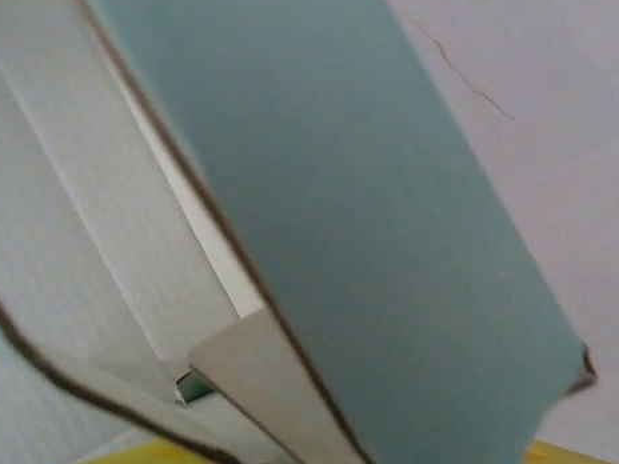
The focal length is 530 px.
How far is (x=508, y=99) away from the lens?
232 millimetres

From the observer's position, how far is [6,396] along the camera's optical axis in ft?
0.48

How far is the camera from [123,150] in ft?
0.56

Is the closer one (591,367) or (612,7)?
(591,367)

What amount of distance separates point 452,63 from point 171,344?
16.2 centimetres

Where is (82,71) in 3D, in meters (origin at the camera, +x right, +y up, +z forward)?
(-0.072, 0.051, 0.172)

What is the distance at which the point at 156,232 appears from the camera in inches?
6.63

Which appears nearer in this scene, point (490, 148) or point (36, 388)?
point (36, 388)

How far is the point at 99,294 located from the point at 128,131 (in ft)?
0.17

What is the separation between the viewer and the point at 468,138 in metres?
0.22

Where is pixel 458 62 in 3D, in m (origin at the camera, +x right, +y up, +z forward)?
(0.064, 0.073, 0.226)

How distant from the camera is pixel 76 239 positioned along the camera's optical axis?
16.0cm

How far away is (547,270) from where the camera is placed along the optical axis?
8.60 inches

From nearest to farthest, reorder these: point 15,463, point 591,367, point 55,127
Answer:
point 15,463 < point 55,127 < point 591,367

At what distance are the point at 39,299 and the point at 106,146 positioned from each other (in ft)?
0.17

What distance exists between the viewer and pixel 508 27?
9.49 inches
